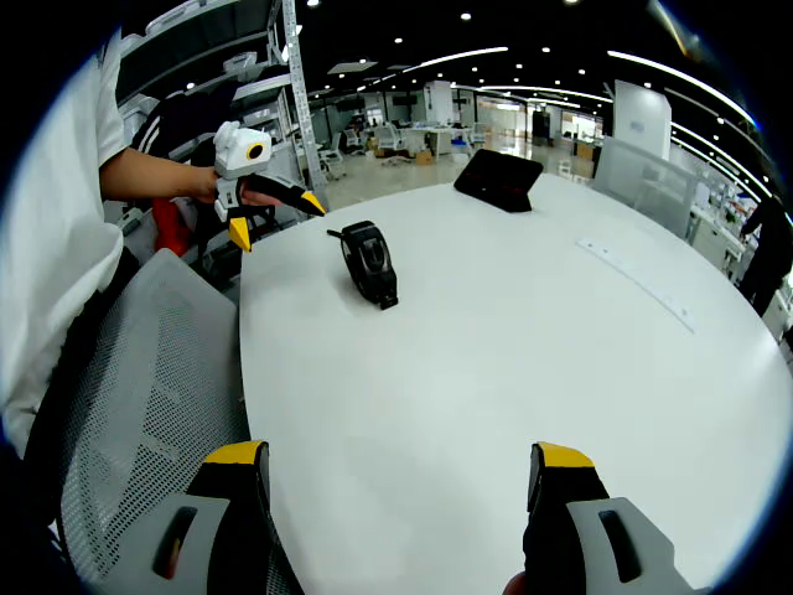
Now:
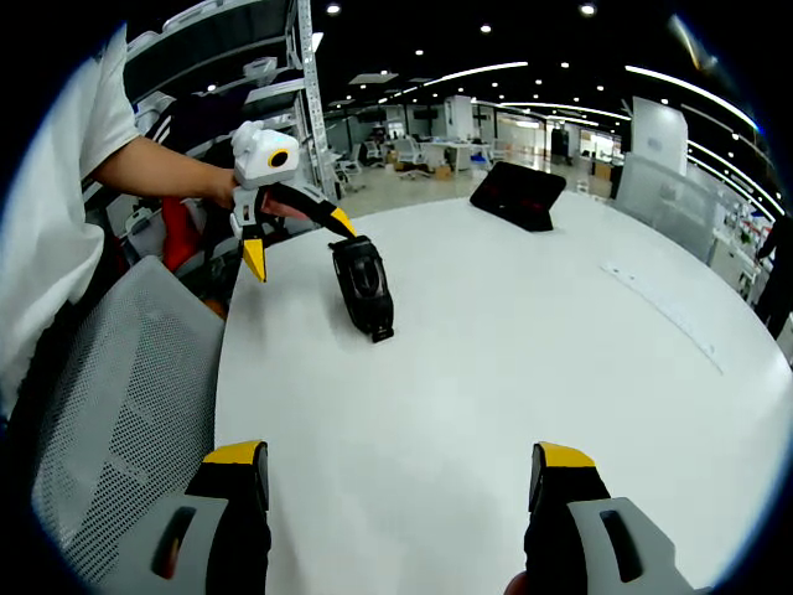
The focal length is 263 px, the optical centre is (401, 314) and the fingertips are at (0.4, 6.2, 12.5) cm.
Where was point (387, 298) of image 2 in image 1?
[391, 272]
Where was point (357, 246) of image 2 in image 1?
[363, 230]
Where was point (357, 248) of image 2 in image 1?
[364, 232]
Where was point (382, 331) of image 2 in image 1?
[389, 299]
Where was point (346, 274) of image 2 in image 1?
[356, 254]
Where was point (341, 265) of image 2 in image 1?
[351, 247]
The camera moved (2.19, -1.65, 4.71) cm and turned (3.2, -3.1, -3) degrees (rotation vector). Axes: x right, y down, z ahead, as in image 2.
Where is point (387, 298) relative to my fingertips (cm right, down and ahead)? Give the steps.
Same point in image 1: (391, 272)
Lens distortion: small
With the camera's turn undone = (391, 272) rotated by (-3.2, 3.1, 3) degrees = (407, 287)
Disparity in x = 407 − 387 = 20 px
Pixels from centre = 407 − 401 = 6 px
Depth = (focal length × move right − pixels from centre × move ahead) ÷ disparity = (263 × 2.19 − 6 × 4.71) ÷ 20 = (575.97 − 28.26) ÷ 20 = 547.71 ÷ 20 = 27.4 cm
Right of the camera = (x − centre x) × depth ÷ focal length = (387 − 401) × 27.4 ÷ 263 = -1.5 cm
Down from the camera = (y − centre y) × depth ÷ focal length = (298 − 314) × 27.4 ÷ 263 = -1.7 cm
Offset = (right, down, depth) − fingertips = (-1.5, -1.7, 27.4) − (0.4, 6.2, 12.5) = (-1.9, -7.9, 14.9) cm
Between the fingers? no
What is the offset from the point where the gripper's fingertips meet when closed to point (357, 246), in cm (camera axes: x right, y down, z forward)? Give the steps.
Same point in image 1: (363, 230)
Lens distortion: small
With the camera's turn undone = (363, 230) rotated by (-3.2, 3.1, 3) degrees = (382, 245)
Disparity in x = 382 − 357 = 25 px
Pixels from centre = 382 − 401 = -19 px
Depth = (focal length × move right − pixels from centre × move ahead) ÷ disparity = (263 × 2.19 − (-19) × 4.71) ÷ 25 = (575.97 − (-89.49)) ÷ 25 = 665.46 ÷ 25 = 26.6 cm
Right of the camera ≈ -4.6 cm
Down from the camera ≈ -7.1 cm
Offset = (right, down, depth) − fingertips = (-4.6, -7.1, 26.6) − (0.4, 6.2, 12.5) = (-5.0, -13.3, 14.1) cm
Between the fingers? no
